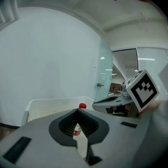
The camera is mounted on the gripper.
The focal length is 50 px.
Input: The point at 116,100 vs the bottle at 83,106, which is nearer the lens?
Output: The point at 116,100.
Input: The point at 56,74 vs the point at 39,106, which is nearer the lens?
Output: The point at 39,106.
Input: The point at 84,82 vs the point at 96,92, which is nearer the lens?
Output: The point at 84,82.
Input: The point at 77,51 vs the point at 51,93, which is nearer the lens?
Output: The point at 51,93.
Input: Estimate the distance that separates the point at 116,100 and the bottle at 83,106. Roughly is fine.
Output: About 128 millimetres.
